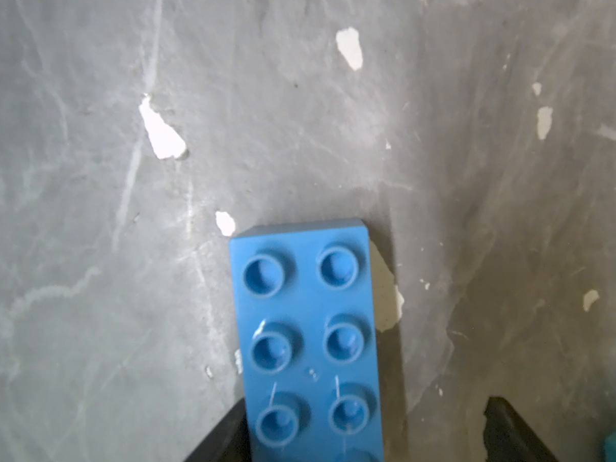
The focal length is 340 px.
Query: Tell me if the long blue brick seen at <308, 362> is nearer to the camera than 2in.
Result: no
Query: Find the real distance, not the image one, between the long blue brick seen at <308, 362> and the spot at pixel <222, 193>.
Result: roughly 1.9in
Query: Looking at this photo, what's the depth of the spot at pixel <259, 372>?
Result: roughly 3.3in
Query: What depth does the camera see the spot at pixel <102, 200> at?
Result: roughly 4.0in
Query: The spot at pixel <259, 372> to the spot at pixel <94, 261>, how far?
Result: roughly 2.2in
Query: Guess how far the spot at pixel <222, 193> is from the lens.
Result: roughly 3.9in
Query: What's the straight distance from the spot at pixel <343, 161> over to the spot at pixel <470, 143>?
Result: roughly 1.5in
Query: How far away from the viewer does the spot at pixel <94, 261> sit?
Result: roughly 4.1in
